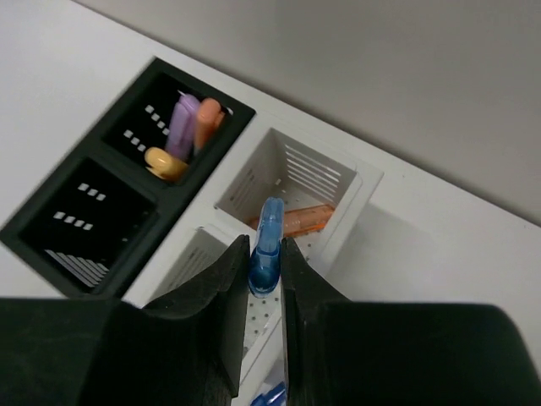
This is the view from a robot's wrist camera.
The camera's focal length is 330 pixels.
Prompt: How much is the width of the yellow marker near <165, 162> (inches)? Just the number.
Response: 0.7

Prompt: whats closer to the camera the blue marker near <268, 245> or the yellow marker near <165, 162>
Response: blue marker

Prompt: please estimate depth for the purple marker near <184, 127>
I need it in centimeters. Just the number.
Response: 27.6

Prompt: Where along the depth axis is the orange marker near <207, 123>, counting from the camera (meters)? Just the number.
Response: 0.252

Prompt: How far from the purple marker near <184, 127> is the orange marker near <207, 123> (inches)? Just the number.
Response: 1.4

